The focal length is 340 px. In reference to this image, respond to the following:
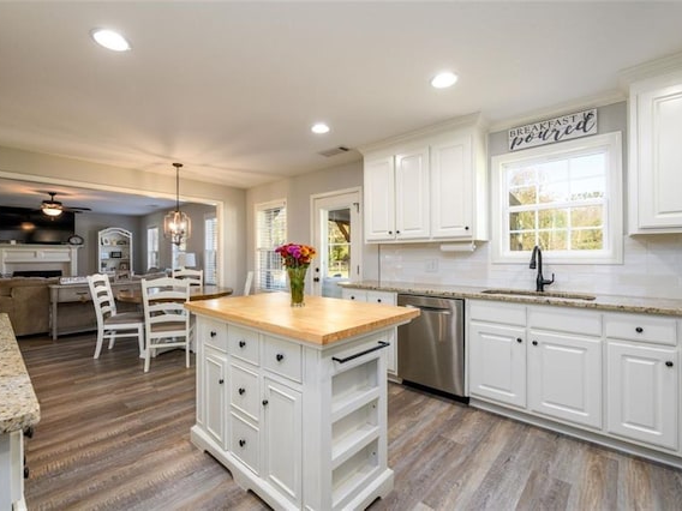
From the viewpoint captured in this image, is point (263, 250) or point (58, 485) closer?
point (58, 485)

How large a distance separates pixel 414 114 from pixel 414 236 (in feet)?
3.69

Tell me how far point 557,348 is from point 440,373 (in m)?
0.91

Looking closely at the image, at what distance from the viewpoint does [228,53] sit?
203 cm

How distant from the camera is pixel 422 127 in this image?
326cm

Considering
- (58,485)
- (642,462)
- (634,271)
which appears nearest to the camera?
(58,485)

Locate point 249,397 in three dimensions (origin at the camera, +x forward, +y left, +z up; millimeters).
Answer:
(1758, 481, -741)

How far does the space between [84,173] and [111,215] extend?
21.4ft

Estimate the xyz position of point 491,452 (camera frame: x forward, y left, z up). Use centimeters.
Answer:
(218, -94, -124)

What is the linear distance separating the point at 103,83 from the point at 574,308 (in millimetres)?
3558

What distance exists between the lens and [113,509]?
64.0 inches

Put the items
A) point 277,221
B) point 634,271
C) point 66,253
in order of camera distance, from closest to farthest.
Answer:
point 634,271 < point 277,221 < point 66,253

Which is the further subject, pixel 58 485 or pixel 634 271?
pixel 634 271

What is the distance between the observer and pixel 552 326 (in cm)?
240

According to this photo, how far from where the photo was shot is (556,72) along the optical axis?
2.33m

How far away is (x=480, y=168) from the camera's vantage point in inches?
124

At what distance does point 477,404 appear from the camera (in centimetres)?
281

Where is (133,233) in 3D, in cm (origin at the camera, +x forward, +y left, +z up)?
(1013, 631, 67)

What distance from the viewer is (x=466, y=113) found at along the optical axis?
9.72ft

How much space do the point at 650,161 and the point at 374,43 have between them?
1.96 meters

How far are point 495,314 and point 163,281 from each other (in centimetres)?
324

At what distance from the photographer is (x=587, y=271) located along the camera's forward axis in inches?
110

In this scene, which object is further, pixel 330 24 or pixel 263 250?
pixel 263 250
